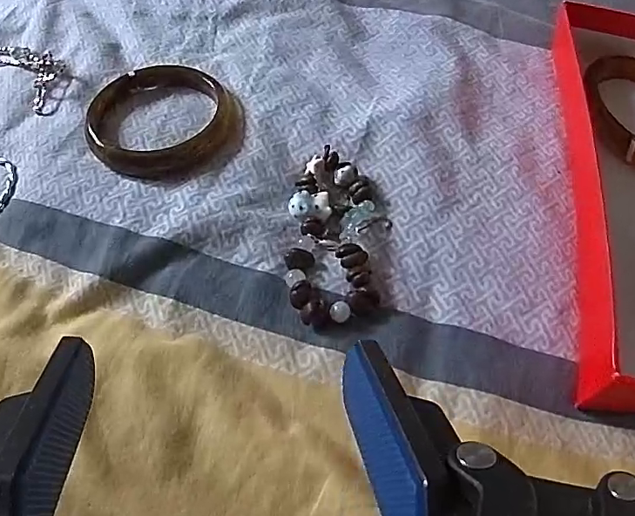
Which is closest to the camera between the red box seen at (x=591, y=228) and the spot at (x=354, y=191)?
The red box seen at (x=591, y=228) is closest.
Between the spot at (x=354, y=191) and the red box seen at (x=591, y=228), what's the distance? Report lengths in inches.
Looks like 4 inches.
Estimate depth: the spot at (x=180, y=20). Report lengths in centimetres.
Roughly 30 centimetres from the viewpoint.
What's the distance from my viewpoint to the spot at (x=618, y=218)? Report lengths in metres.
The camera is 0.22 metres from the spot at (x=618, y=218).
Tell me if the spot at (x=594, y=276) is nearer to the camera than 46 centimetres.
Yes
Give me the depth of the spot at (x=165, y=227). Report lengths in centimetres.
The camera is 22 centimetres from the spot at (x=165, y=227).
